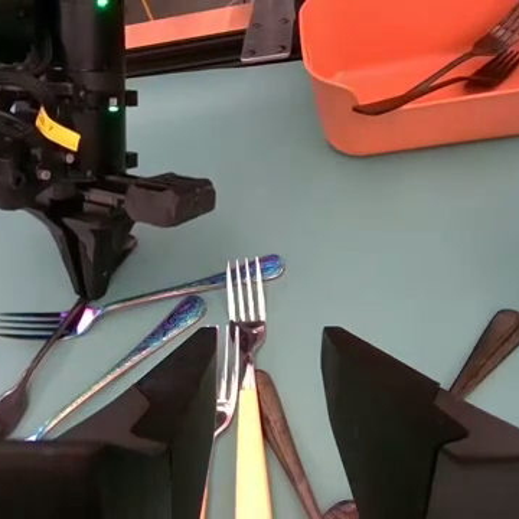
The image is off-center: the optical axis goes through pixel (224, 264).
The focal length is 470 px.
**Question:** Assuming camera axes x right, y up, z backward, what's the position vector of the small yellow label with respect to the gripper fingertips, in m?
**Answer:** (-0.100, 0.089, -0.142)

